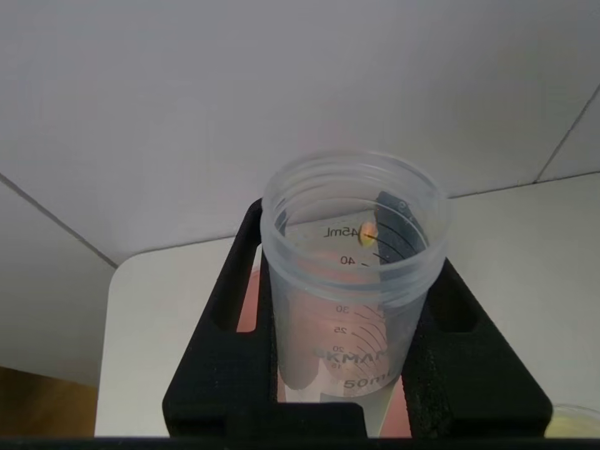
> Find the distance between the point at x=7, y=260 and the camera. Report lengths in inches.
Roughly 13.6in.
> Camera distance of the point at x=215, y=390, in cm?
Its depth is about 6.6cm.
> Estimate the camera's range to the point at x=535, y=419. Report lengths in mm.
Approximately 63mm.
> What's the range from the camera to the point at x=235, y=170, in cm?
Approximately 28.5cm.
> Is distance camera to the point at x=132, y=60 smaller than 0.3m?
yes
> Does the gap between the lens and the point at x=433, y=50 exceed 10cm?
yes
